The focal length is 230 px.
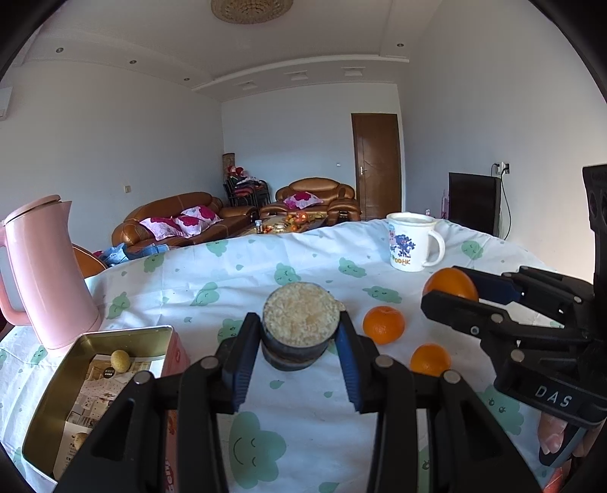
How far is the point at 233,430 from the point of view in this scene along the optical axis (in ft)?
0.47

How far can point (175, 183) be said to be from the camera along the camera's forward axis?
9.956ft

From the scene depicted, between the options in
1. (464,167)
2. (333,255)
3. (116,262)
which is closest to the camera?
(333,255)

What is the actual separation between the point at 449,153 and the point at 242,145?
147.17 inches

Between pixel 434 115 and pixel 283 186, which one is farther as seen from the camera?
pixel 283 186

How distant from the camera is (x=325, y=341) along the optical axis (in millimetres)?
101

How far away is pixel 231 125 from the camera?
4081mm

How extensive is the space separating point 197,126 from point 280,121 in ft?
5.21

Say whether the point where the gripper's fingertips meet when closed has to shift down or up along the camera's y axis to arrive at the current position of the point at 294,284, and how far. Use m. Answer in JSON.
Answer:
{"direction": "up", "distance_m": 0.022}

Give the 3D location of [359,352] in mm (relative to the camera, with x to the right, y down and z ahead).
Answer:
(24, 36, 83)

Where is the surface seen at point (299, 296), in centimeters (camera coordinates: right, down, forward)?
(0.1, 1.8, 11.5)

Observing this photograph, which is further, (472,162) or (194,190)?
(194,190)

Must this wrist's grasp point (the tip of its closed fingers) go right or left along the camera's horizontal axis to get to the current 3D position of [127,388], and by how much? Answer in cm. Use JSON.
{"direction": "left", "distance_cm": 5.8}

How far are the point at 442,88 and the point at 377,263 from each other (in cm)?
270.3

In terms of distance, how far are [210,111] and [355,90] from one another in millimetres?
2820

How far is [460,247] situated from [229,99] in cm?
510.8

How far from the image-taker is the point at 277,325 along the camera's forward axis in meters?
0.10

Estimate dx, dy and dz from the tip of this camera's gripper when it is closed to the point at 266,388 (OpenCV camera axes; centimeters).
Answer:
(-2.8, 8.4, 5.9)

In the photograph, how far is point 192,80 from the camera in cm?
270.3

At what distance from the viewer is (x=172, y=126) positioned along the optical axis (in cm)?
277.2

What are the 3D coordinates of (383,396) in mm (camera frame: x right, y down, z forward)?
(28, 45, 62)

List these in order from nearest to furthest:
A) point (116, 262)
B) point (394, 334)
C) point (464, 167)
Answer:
point (394, 334) → point (116, 262) → point (464, 167)

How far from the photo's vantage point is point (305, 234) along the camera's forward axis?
18.51 inches

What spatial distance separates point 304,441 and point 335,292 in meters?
0.24

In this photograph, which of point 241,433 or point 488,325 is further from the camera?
point 241,433

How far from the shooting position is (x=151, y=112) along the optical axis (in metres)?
2.29

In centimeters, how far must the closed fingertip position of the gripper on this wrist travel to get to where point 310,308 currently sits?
2.4
